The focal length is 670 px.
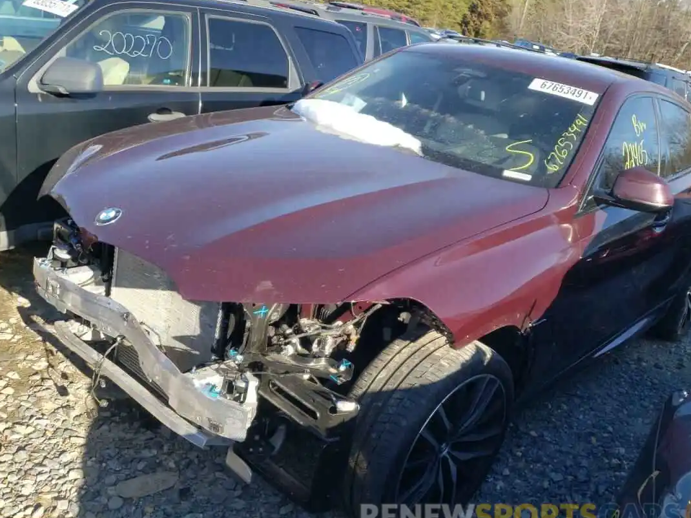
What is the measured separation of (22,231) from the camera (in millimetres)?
3779

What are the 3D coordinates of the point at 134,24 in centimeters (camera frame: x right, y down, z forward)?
(-134, -149, 425)

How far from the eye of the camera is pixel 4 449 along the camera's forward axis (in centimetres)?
287

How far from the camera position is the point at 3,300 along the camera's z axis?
12.9ft

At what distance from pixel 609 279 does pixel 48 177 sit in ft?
8.89

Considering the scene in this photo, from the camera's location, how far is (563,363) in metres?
3.24

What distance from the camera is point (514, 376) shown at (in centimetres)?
300

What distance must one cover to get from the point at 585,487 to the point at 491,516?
1.99 ft

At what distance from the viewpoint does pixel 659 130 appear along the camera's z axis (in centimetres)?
374

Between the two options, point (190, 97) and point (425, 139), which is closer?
point (425, 139)

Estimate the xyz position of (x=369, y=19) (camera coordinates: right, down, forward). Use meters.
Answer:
(0.38, -3.71, 10.20)

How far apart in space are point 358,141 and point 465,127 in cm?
55

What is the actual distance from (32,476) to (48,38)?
8.01ft

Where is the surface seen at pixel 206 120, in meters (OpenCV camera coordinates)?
(-0.75, -0.75, 3.63)

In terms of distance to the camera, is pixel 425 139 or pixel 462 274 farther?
pixel 425 139

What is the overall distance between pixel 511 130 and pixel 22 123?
261 centimetres

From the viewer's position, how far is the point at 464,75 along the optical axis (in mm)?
3602

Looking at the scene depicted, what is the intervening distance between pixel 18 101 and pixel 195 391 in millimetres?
2305

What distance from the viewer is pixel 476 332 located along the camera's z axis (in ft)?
7.97

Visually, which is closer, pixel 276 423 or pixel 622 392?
pixel 276 423

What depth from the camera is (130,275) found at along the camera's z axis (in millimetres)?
2757

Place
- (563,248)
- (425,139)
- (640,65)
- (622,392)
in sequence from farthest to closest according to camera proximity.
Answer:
(640,65) → (622,392) → (425,139) → (563,248)

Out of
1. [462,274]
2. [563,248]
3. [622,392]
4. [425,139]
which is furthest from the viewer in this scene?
[622,392]
